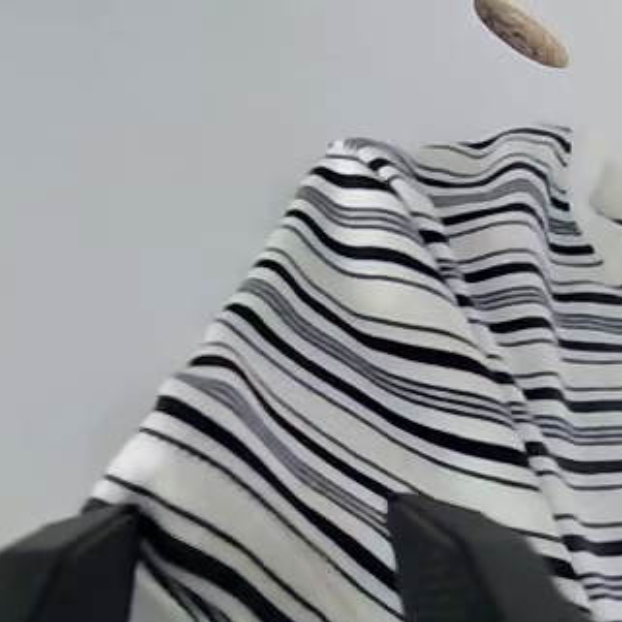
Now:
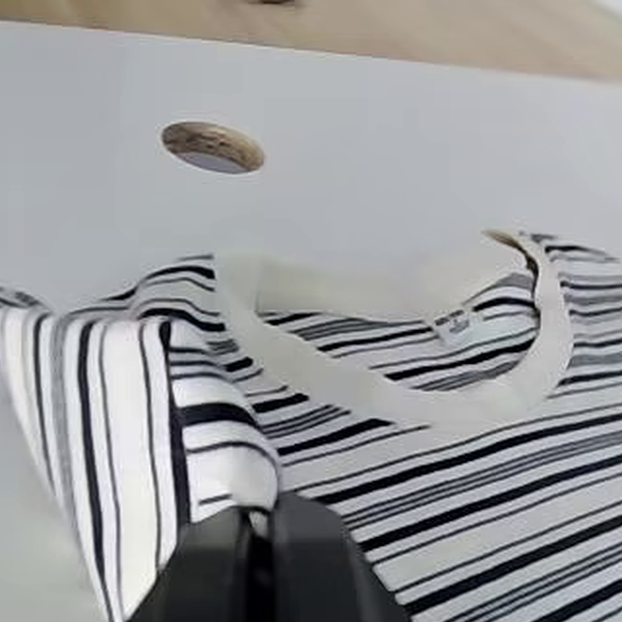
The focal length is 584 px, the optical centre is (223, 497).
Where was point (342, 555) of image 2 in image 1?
on the gripper
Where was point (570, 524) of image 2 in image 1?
out of view
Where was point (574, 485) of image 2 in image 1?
out of view
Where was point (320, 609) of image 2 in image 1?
on the gripper
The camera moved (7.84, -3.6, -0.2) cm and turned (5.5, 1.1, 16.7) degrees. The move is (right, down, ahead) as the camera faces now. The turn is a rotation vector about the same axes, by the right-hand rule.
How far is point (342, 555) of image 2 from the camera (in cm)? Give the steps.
Match in image 1: it moves with the camera, so can't triangulate
Depth ≈ 7.6 cm
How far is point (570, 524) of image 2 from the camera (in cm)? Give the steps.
Match in image 1: out of view, so can't triangulate
Depth ≈ 19.1 cm
